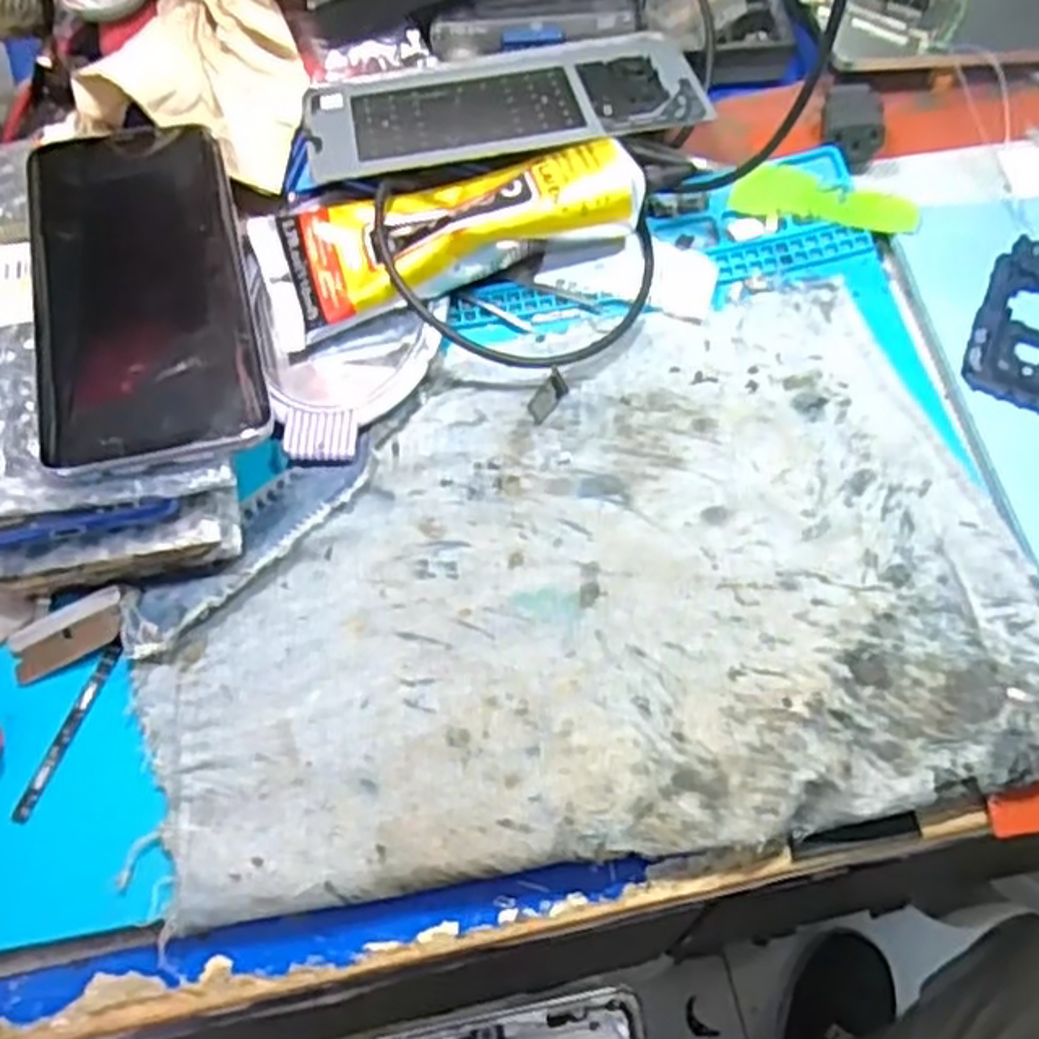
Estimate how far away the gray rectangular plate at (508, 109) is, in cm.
40.5
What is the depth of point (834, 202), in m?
0.390
